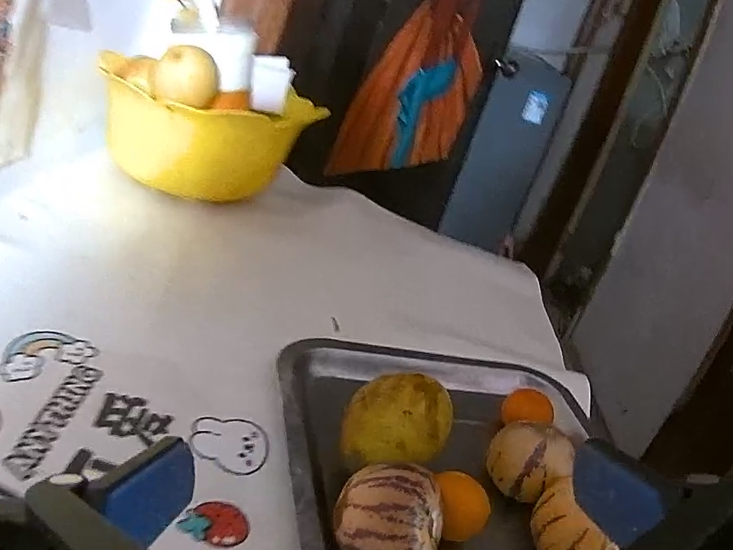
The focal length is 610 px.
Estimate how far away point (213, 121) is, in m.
0.443
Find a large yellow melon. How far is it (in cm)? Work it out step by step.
Location: (397, 419)
Opposite edges: (341, 422), (453, 415)
Apparent size = √((453 - 341)² + (422 - 415)²) = 112 px
True size ≈ 5.5 cm
Depth = focal length · true size / apparent size = 610 · 5.5 / 112 = 30.0 cm
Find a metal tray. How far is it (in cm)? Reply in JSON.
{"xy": [297, 425], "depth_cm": 29.9}
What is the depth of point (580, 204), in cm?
241.9
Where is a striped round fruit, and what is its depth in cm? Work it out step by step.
Location: (388, 517)
Opposite edges: (332, 523), (443, 523)
Apparent size = 443 - 332 = 111 px
True size ≈ 4.5 cm
Depth = focal length · true size / apparent size = 610 · 4.5 / 111 = 24.7 cm
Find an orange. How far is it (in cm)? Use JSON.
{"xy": [464, 504], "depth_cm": 26.5}
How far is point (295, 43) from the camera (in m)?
0.691
